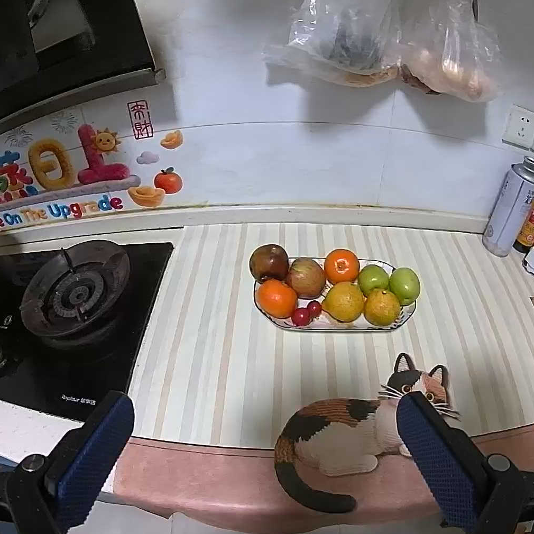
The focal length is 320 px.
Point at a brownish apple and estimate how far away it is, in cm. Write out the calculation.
Position in the image: (306, 277)
Opposite edges: (292, 263), (321, 293)
Apparent size = √((321 - 292)² + (293 - 263)²) = 42 px
Physical size ≈ 6.9 cm
Depth = focal length × physical size / apparent size = 320 × 6.9 / 42 = 52.6 cm
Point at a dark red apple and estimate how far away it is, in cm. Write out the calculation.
Position in the image: (269, 263)
Opposite edges: (249, 264), (288, 261)
Apparent size = √((288 - 249)² + (264 - 261)²) = 39 px
Physical size ≈ 6.4 cm
Depth = focal length × physical size / apparent size = 320 × 6.4 / 39 = 52.5 cm
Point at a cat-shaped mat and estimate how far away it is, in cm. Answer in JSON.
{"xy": [346, 432], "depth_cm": 41.1}
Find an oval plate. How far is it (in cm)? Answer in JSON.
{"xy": [404, 318], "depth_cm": 50.6}
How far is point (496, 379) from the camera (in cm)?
43.5
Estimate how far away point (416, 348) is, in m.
0.488
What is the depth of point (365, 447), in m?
0.395
